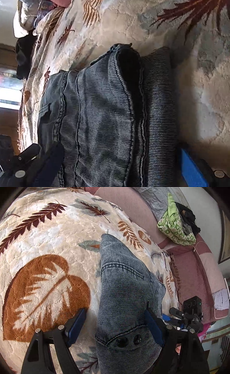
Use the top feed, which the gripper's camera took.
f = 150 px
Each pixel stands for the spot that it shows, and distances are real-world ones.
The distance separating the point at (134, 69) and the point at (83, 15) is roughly 0.215 m.
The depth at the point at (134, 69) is 0.107 m.
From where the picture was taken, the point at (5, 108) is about 1.014 m away.
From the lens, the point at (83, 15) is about 0.256 m away.
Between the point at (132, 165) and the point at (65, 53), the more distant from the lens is the point at (65, 53).
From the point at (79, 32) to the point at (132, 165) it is 0.238 m.
